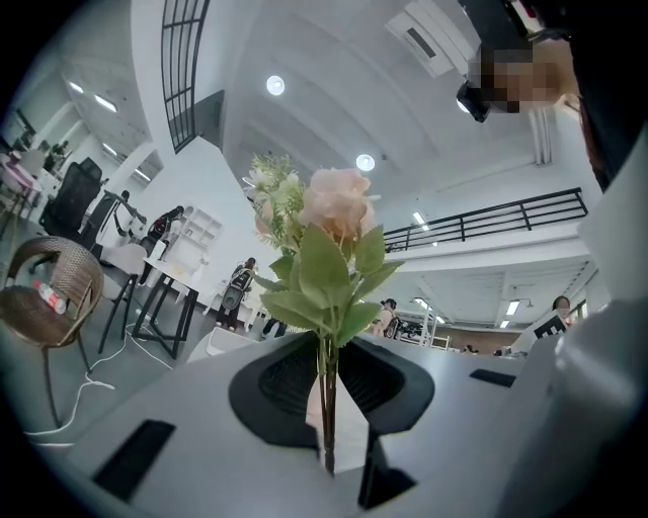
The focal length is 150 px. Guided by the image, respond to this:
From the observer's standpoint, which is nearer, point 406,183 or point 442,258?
point 442,258

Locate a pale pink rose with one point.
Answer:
[335,201]

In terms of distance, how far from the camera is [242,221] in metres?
3.346

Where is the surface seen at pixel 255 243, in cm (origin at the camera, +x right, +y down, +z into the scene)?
(-170.6, -34.1, 353.7)

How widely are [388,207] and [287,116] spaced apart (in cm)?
501.3

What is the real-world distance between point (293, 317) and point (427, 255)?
3.090m

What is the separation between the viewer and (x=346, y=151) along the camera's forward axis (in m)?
4.535

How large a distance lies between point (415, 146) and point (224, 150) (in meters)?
6.403

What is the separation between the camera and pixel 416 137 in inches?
126.22

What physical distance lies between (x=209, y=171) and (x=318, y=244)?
4.427m

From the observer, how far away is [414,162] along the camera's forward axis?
152.80 inches

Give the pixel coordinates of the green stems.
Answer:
(327, 405)

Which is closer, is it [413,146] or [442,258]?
[442,258]

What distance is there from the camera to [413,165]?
3980 mm

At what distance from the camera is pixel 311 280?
0.095 metres

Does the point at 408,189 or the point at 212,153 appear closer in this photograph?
the point at 212,153

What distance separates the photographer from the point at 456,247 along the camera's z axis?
2153mm

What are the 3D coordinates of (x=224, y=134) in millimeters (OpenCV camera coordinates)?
(-3317, -4051, 3646)

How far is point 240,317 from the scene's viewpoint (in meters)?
2.862
